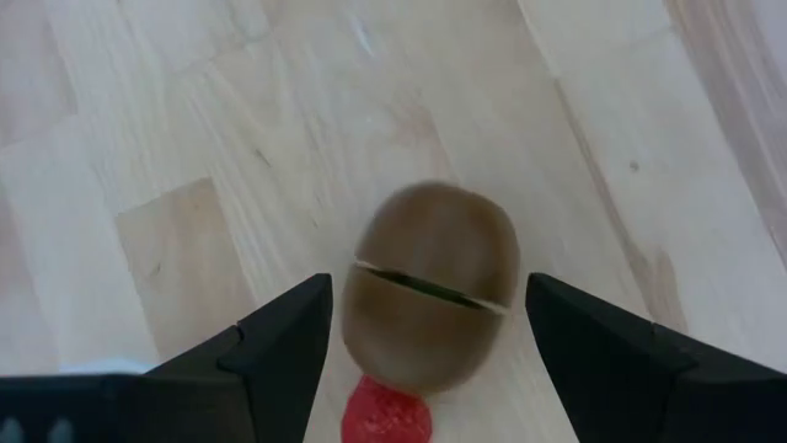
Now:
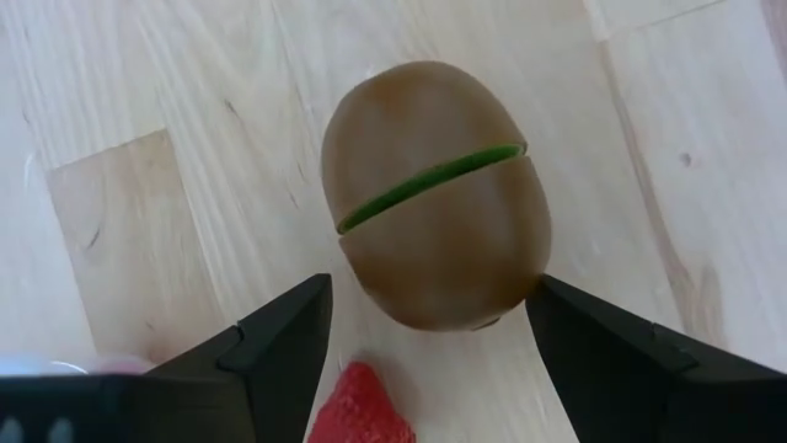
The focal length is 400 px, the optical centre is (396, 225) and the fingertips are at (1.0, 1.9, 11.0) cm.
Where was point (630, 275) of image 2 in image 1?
[598, 266]
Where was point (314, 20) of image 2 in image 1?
[322, 82]
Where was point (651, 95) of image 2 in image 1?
[599, 117]
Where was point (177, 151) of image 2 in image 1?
[219, 193]
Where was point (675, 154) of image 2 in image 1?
[625, 163]
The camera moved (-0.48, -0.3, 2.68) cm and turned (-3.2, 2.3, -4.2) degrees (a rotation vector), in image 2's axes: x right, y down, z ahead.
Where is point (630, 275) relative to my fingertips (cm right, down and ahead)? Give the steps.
Match in image 1: (598, 266)
Lens distortion: small
Corrected for the turn = (598, 266) rotated by (3.2, -2.3, 4.2) degrees = (575, 257)
Parallax in x = 575 − 630 = -55 px
Pixels from centre = 575 − 396 = 179 px
Depth = (focal length × move right − pixels from centre × move ahead) / parallax = (400 × (-0.48) − 179 × 2.68) / (-55) = (-192 − 479.72) / (-55) = -671.72 / (-55) = 12.2 cm
Right of the camera = (x − centre x) × depth / focal length = (630 − 396) × 12.2 / 400 = 7.1 cm
Down from the camera = (y − centre y) × depth / focal length = (275 − 225) × 12.2 / 400 = 1.5 cm
Offset = (right, down, depth) − fingertips = (7.1, 1.5, 12.2) − (1.0, 1.9, 11.0) = (6.1, -0.4, 1.2) cm
Between the fingers? no
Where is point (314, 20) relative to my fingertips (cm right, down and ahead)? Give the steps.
Match in image 1: (322, 82)
Lens distortion: small
Corrected for the turn = (322, 82) rotated by (3.2, -2.3, 4.2) degrees = (315, 49)
Parallax in y = 49 − 20 = 29 px
Pixels from centre = 49 − 225 = -176 px
Depth = (focal length × move down − pixels from centre × move ahead) / parallax = (400 × (-0.3) − (-176) × 2.68) / 29 = (-120 − (-471.68)) / 29 = 351.68 / 29 = 12.1 cm
Right of the camera = (x − centre x) × depth / focal length = (314 − 396) × 12.1 / 400 = -2.5 cm
Down from the camera = (y − centre y) × depth / focal length = (20 − 225) × 12.1 / 400 = -6.2 cm
Offset = (right, down, depth) − fingertips = (-2.5, -6.2, 12.1) − (1.0, 1.9, 11.0) = (-3.5, -8.1, 1.1) cm
Between the fingers? no
